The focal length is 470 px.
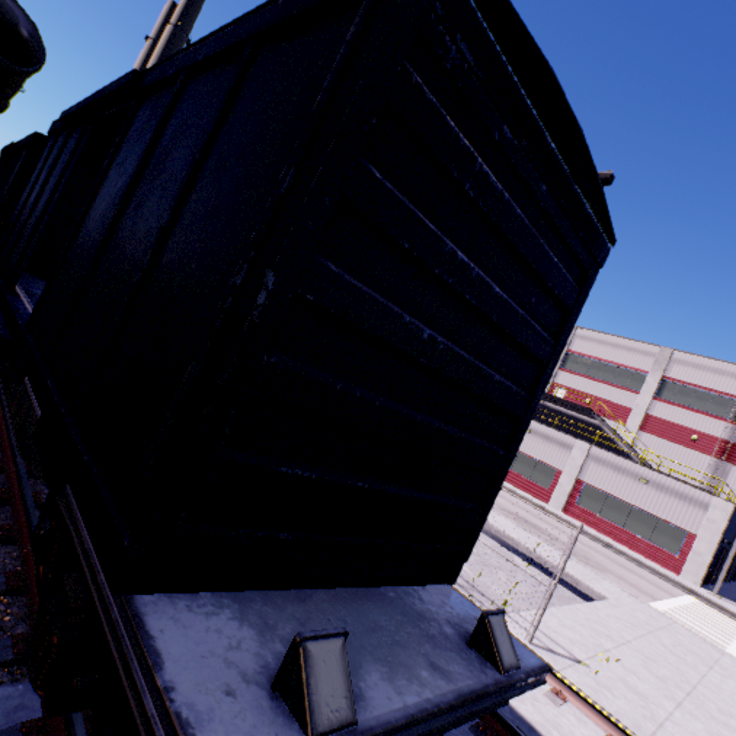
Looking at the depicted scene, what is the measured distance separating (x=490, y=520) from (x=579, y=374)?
94.9 ft

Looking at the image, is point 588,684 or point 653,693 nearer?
point 588,684

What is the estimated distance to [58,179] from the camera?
6.97m

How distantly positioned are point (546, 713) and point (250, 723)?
5.62 meters

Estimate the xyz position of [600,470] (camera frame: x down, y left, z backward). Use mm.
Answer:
(6635, -15217, -30511)

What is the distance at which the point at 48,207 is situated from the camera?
6990 millimetres

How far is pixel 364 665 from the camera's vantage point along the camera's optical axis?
245 centimetres

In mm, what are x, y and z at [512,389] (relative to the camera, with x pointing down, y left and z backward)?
(165, -1199, -3840)

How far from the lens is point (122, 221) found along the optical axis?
13.3 ft

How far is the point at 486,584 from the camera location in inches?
438

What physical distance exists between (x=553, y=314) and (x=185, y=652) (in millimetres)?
3517

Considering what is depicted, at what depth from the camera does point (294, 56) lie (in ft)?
9.05

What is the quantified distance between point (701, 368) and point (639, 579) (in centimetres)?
2223

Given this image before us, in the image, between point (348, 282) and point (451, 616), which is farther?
point (451, 616)

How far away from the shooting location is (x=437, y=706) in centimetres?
240

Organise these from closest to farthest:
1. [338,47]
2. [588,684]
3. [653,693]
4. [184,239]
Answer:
[338,47]
[184,239]
[588,684]
[653,693]

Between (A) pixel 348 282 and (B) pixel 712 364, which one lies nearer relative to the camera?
(A) pixel 348 282

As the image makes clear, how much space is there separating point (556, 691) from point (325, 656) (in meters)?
5.93

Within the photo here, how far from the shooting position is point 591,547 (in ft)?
76.3

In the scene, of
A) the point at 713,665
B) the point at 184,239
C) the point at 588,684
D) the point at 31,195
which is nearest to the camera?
the point at 184,239

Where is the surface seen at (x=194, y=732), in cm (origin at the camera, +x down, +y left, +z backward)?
(126, 60, -164)

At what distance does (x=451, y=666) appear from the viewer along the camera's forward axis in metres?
2.83

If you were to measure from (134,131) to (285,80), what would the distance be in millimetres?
3040
